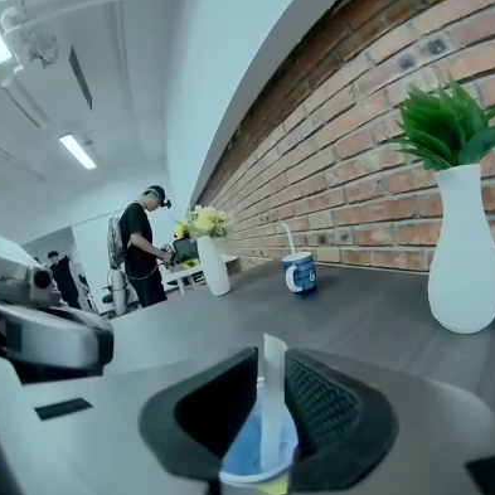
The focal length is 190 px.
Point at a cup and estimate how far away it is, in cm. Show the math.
Position in the image: (300, 272)
Edges: (296, 254), (302, 295)
Apparent size = √((302 − 296)² + (295 − 254)²) = 41 px
Physical size ≈ 9.9 cm
Depth = focal length × physical size / apparent size = 190 × 9.9 / 41 = 45.9 cm
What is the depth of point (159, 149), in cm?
344.5
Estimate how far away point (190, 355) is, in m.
0.32
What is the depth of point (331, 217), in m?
0.56
